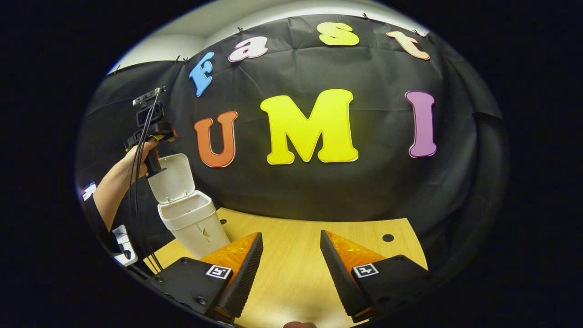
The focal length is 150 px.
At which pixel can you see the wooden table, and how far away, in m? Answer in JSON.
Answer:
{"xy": [301, 254], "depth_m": 0.484}

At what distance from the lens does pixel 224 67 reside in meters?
0.56

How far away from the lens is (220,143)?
666 millimetres

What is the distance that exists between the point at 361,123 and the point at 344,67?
0.918 feet

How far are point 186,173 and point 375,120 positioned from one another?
31.21 inches

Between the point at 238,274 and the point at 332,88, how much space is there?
0.60 m

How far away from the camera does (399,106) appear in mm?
392

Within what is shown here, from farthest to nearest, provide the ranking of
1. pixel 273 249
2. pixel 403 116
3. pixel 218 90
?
pixel 218 90, pixel 273 249, pixel 403 116

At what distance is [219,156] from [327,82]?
2.100 feet

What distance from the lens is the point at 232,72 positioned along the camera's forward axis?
21.94 inches

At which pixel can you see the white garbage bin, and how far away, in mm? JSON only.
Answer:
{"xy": [194, 224], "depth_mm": 367}

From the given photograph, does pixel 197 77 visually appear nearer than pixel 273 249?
No

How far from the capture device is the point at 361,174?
0.52 metres

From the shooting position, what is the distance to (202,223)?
1.286 ft

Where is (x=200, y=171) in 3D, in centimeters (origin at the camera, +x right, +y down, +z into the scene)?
(-55.5, 2.1, 76.6)

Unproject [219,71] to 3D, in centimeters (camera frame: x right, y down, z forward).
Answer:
(-40.8, -62.4, 57.2)

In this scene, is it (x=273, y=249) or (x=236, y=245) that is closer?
(x=236, y=245)

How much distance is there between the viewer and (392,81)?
37.4 cm

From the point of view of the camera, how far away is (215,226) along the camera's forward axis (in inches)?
17.20
